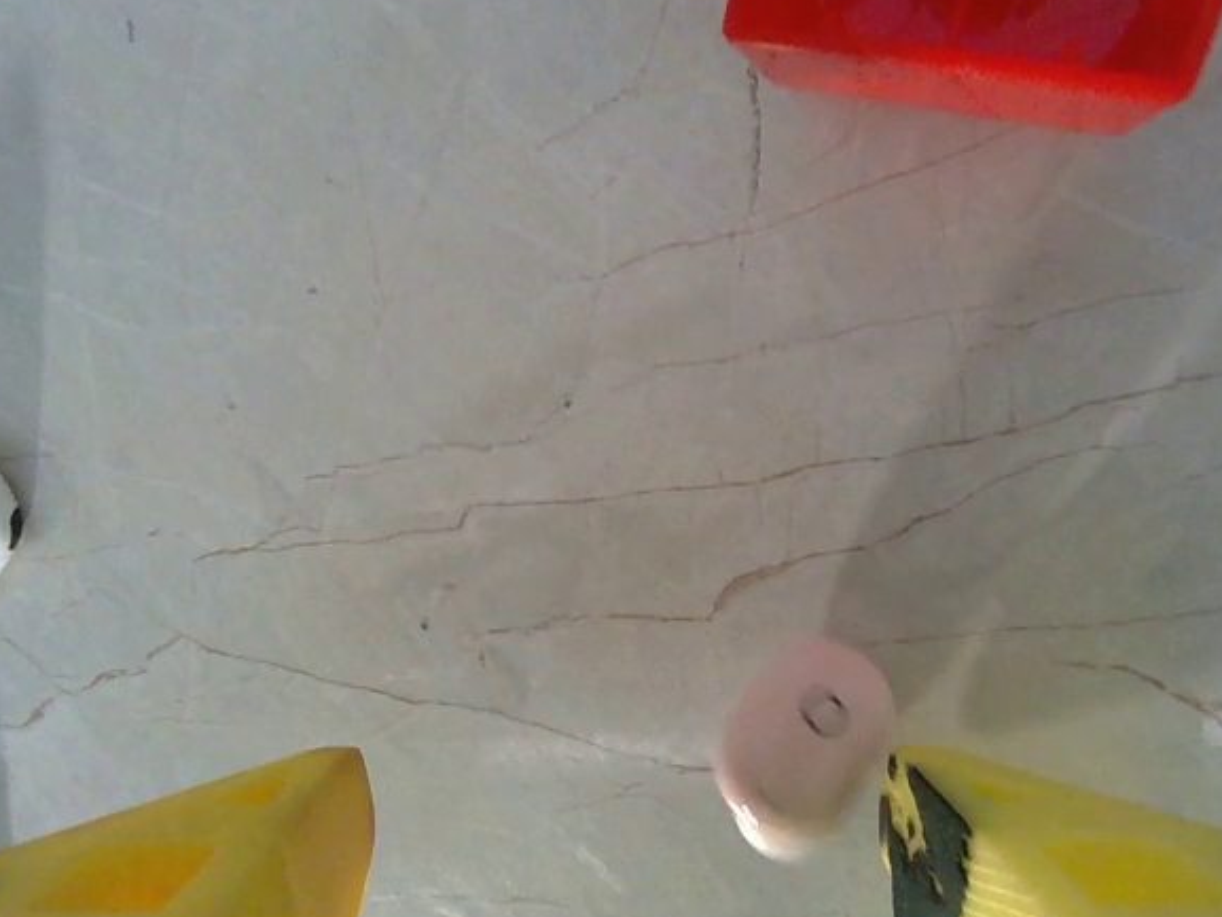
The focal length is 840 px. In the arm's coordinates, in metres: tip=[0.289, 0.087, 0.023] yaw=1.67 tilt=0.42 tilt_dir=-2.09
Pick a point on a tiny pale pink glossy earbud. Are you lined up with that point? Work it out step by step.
Tiny pale pink glossy earbud: pixel (805, 733)
Where the gripper would land: (662, 728)
Error right in the picture ≈ 0.019 m
Error up in the picture ≈ 0.008 m
Picture right, in the arm's axes = (cos(yaw), sin(yaw)) = (cos(1.67), sin(1.67)) = (-0.099, 0.995)
Picture up, in the arm's axes = (-sin(yaw), cos(yaw)) = (-0.995, -0.099)
Move = error right × picture right + error up × picture up = 0.019 × (-0.099, 0.995) + 0.008 × (-0.995, -0.099) = (-0.010, 0.018) m
New position = tip + move = (0.289, 0.087) + (-0.010, 0.018) = (0.279, 0.105) m
Distance to move = √((-0.010)² + 0.018²) = 0.021 m
Lined up (within 0.02 m)? 0.021 ≥ 0.02, so no
